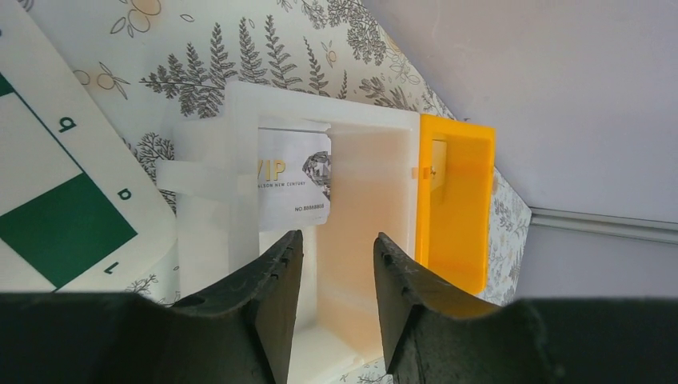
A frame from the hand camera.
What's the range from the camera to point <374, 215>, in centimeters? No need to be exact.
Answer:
22cm
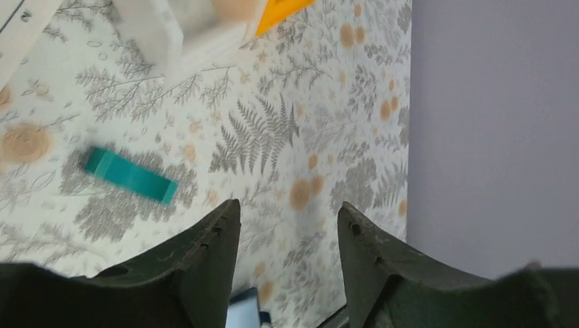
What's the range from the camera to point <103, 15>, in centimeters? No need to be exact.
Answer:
29cm
